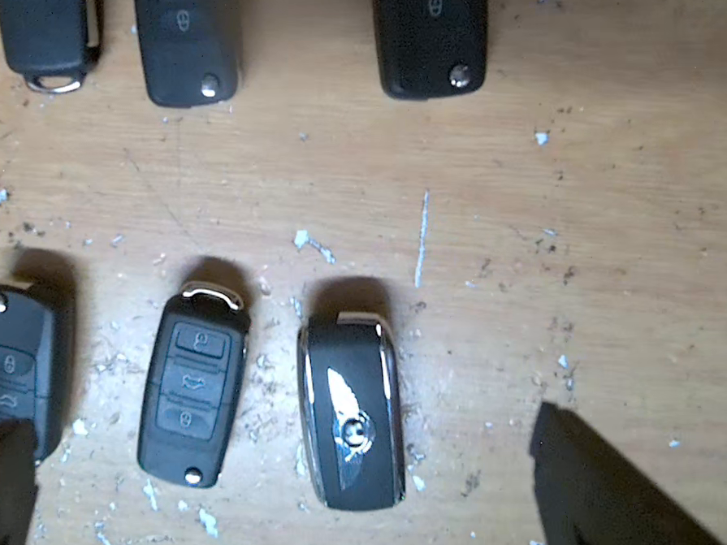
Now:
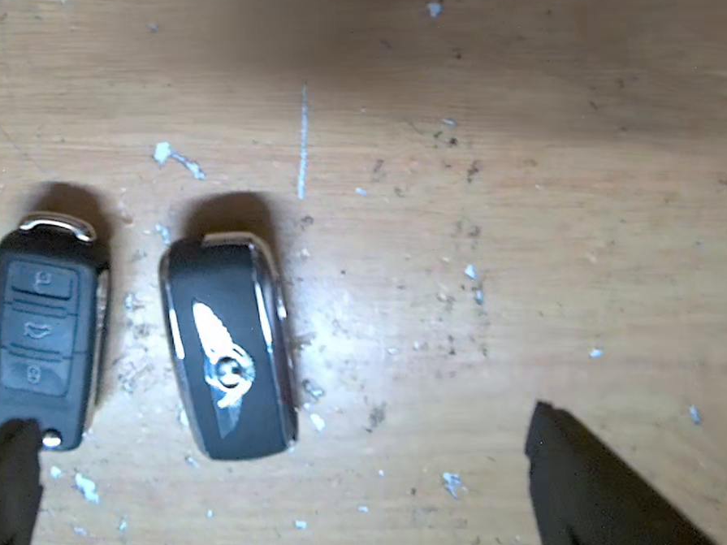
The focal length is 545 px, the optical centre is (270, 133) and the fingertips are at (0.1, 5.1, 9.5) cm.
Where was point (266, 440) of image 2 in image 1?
[378, 495]
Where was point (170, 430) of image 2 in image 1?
[287, 477]
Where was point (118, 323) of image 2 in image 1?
[249, 380]
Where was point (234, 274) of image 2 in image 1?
[363, 349]
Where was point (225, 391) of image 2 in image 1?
[349, 449]
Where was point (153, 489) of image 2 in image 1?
[267, 529]
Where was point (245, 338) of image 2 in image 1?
[369, 404]
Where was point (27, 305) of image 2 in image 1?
[186, 361]
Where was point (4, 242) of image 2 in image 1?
[168, 305]
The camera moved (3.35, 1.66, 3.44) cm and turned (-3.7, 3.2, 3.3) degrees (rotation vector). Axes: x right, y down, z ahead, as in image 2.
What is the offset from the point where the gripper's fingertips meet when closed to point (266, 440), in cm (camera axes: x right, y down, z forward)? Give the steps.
In image 1: (378, 495)
Lens distortion: small
Corrected for the turn = (378, 495) rotated by (3.7, -3.2, -3.3) degrees = (362, 437)
Disparity in x = 362 - 266 = 96 px
Pixels from centre = 362 - 270 = 92 px
Depth = (focal length · move right - pixels from centre · move ahead) / disparity = (545 · 3.35 - 92 · 3.44) / 96 = (1825.75 - 316.48) / 96 = 1509.27 / 96 = 15.7 cm
Right of the camera ≈ -0.2 cm
Down from the camera ≈ 8.3 cm
From the fingertips = (right, down, depth) - fingertips = (-0.2, 8.3, 15.7) - (0.1, 5.1, 9.5) = (-0.3, 3.2, 6.2) cm
If I closed now, would that point be between the fingertips? no
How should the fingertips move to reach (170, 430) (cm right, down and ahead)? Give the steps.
In image 1: (287, 477)
Lens distortion: small
Corrected for the turn = (287, 477) rotated by (3.7, -3.2, -3.3) degrees = (275, 429)
Disparity in x = 275 - 170 = 105 px
Pixels from centre = 275 - 270 = 5 px
Depth = (focal length · move right - pixels from centre · move ahead) / disparity = (545 · 3.35 - 5 · 3.44) / 105 = (1825.75 - 17.2) / 105 = 1808.55 / 105 = 17.2 cm
Right of the camera ≈ -3.2 cm
Down from the camera ≈ 8.7 cm
From the fingertips = (right, down, depth) - fingertips = (-3.2, 8.7, 17.2) - (0.1, 5.1, 9.5) = (-3.3, 3.6, 7.7) cm
If I closed now, would that point be between the fingertips? no
